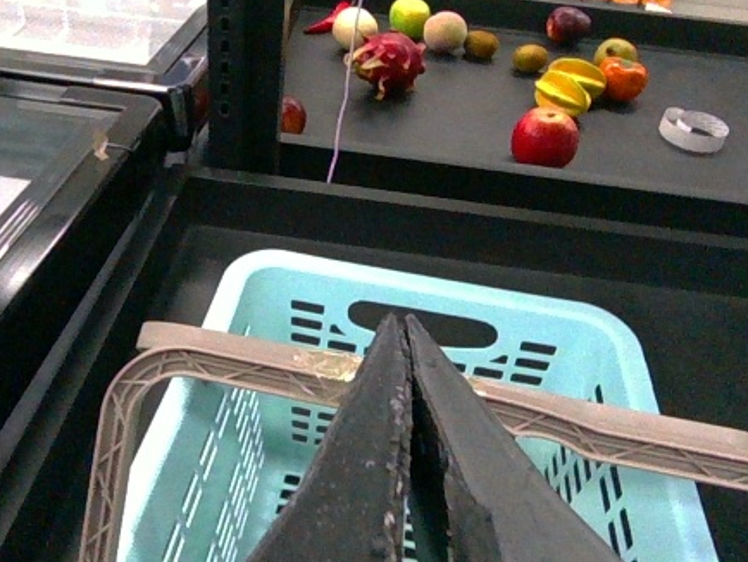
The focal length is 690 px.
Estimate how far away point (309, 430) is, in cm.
57.8
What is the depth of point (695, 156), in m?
1.09
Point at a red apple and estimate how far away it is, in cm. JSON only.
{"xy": [543, 137], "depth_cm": 98.7}
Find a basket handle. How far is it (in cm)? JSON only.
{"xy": [712, 455], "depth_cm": 25.2}
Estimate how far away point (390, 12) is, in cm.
139.5
